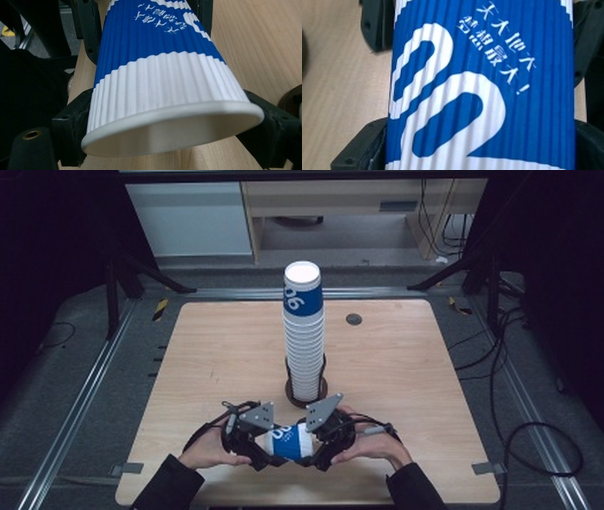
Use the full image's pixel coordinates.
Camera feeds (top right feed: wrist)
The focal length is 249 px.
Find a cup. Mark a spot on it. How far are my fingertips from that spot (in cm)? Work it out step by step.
Where the fingertips would meet: pixel (471, 133), depth ≈ 11.2 cm
Cup: pixel (481, 114), depth ≈ 5.6 cm
Ahead = object depth − fingertip depth = 5.6 − 11.2 = -5.6 cm
Right of the fingertips ≈ -0.3 cm
Down from the fingertips ≈ -0.8 cm
Straight-line distance = √(ahead² + right² + down²) = √((-5.6)² + (-0.3)² + (-0.8)²) = 5.7 cm
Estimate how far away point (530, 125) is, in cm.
5.7
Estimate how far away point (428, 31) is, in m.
0.06
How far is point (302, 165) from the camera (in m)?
0.15
